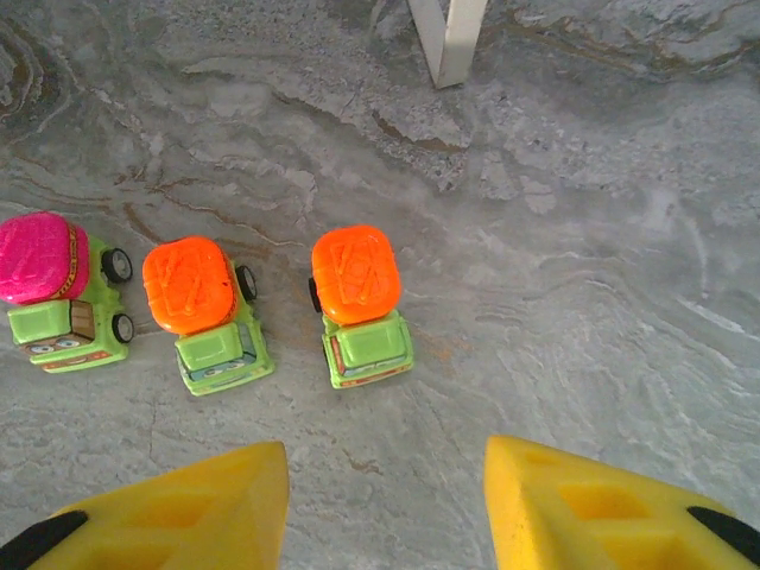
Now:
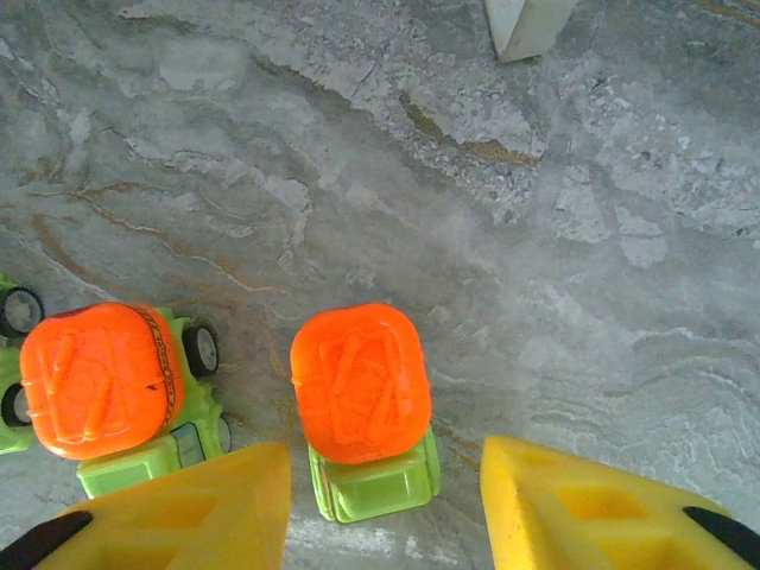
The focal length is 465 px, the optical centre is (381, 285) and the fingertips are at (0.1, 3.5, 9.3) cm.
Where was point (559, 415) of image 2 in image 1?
[494, 315]
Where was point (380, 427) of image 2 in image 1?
[369, 294]
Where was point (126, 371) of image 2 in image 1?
[209, 273]
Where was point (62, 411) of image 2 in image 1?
[171, 297]
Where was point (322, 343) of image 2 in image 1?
[331, 244]
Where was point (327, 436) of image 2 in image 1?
[335, 299]
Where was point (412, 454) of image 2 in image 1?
[391, 317]
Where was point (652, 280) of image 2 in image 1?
[548, 222]
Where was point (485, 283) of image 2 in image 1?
[436, 230]
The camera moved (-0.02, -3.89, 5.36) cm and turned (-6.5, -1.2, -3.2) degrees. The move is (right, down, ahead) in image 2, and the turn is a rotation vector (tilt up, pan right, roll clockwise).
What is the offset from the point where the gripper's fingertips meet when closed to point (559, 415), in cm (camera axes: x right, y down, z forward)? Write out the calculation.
In image 1: (494, 315)
Lens distortion: small
Corrected for the turn = (494, 315) rotated by (6.5, 1.2, 3.2) degrees = (504, 269)
Shift in y = 269 - 415 = -146 px
Pixels from centre = 269 - 285 = -16 px
Depth = (focal length * move down - pixels from centre * move ahead) / shift = (465 * (-3.89) - (-16) * 5.36) / (-146) = (-1808.85 - (-85.76)) / (-146) = -1723.09 / (-146) = 11.8 cm
Right of the camera = (x - centre x) * depth / focal length = (559 - 381) * 11.8 / 465 = 4.5 cm
Down from the camera = (y - centre y) * depth / focal length = (415 - 285) * 11.8 / 465 = 3.3 cm
From the fingertips = (right, down, depth) - fingertips = (4.5, 3.3, 11.8) - (0.1, 3.5, 9.3) = (4.4, -0.2, 2.5) cm
Between the fingers? no
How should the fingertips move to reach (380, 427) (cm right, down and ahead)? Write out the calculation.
In image 1: (369, 294)
Lens distortion: small
Corrected for the turn = (369, 294) rotated by (6.5, 1.2, 3.2) degrees = (380, 241)
Shift in y = 241 - 427 = -186 px
Pixels from centre = 241 - 285 = -44 px
Depth = (focal length * move down - pixels from centre * move ahead) / shift = (465 * (-3.89) - (-44) * 5.36) / (-186) = (-1808.85 - (-235.84)) / (-186) = -1573.01 / (-186) = 8.5 cm
Right of the camera = (x - centre x) * depth / focal length = (380 - 381) * 8.5 / 465 = 0.0 cm
Down from the camera = (y - centre y) * depth / focal length = (427 - 285) * 8.5 / 465 = 2.6 cm
From the fingertips = (right, down, depth) - fingertips = (0.0, 2.6, 8.5) - (0.1, 3.5, 9.3) = (-0.1, -0.9, -0.8) cm
Between the fingers? maybe
